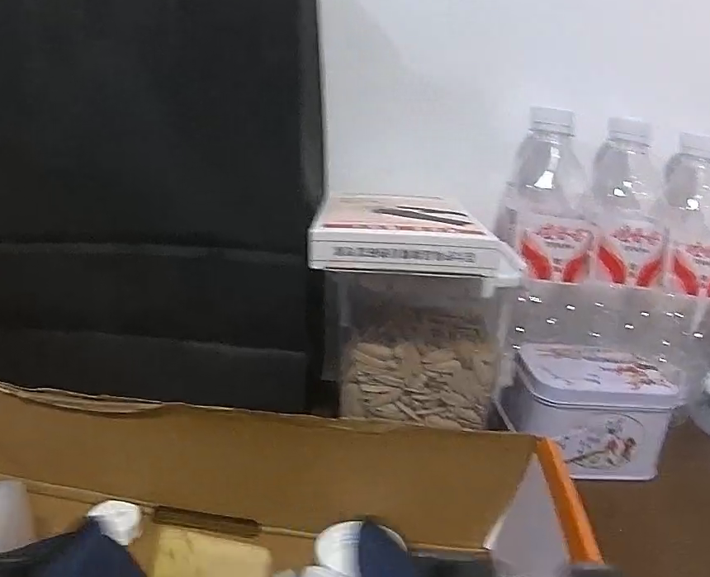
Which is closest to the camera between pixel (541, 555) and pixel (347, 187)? pixel (541, 555)
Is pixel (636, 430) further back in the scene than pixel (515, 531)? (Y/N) Y
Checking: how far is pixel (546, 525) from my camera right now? around 8.9 in
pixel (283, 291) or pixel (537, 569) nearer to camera pixel (537, 569)
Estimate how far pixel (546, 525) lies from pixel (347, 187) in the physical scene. around 12.0 in
